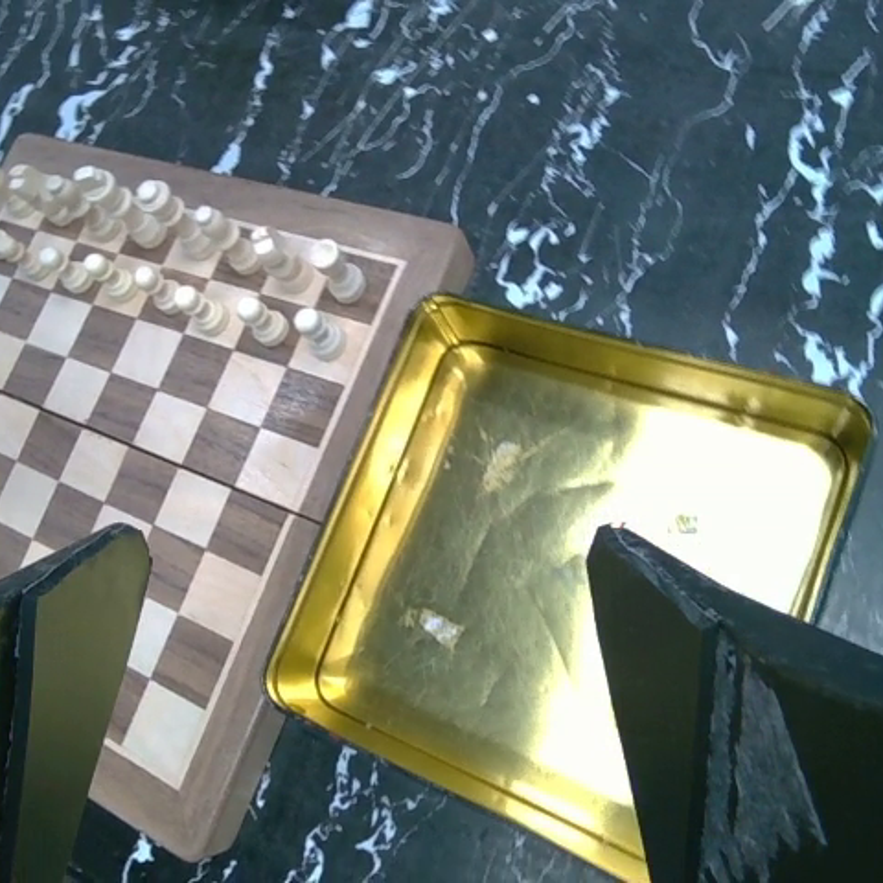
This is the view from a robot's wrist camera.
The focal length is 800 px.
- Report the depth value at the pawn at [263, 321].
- 34.7 centimetres
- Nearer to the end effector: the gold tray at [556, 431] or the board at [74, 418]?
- the gold tray
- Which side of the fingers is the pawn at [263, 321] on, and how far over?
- 5.1 centimetres left
